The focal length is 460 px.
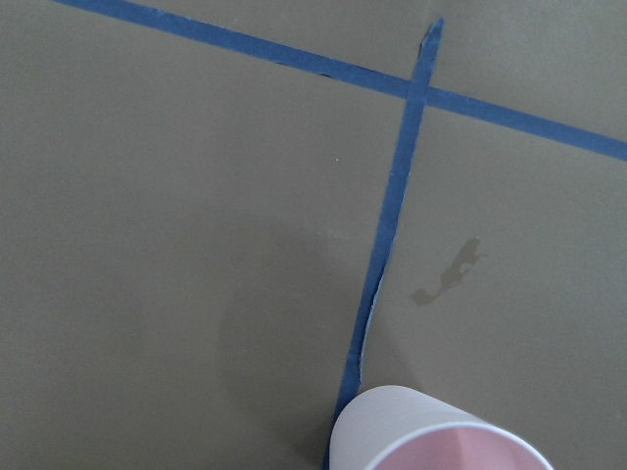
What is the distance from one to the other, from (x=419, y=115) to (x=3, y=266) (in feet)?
0.698

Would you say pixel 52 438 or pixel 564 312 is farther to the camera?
pixel 564 312

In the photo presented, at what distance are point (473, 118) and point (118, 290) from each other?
196 mm

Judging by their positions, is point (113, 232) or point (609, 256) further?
point (609, 256)

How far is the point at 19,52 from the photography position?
215 millimetres

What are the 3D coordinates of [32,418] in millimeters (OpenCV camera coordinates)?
(-128, 83, 207)

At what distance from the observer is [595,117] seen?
24.2cm

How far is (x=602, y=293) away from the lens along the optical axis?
0.775 feet

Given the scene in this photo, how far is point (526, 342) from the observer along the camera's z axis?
23.1 centimetres

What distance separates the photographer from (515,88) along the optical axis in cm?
23.8

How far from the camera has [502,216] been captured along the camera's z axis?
23.4cm

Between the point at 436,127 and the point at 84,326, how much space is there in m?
0.196

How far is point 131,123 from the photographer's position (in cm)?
21.9

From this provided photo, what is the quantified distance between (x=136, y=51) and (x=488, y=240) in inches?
7.79

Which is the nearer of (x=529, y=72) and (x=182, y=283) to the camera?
(x=182, y=283)

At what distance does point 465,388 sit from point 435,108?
0.467 ft

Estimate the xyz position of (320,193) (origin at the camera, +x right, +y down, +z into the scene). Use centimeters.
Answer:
(0.3, -2.2, 22.5)

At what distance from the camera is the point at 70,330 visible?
0.211 m

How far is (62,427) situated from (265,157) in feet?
0.516

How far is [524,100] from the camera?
9.39 inches

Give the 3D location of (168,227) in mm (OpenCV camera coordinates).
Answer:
(-69, -5, 218)
